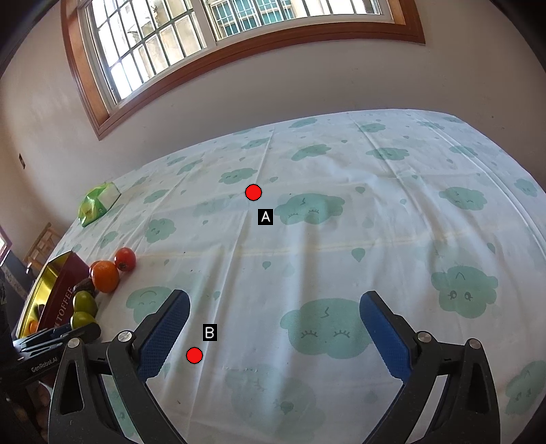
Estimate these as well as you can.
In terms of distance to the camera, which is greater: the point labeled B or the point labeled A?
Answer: the point labeled A
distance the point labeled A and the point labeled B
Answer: 20.3 centimetres
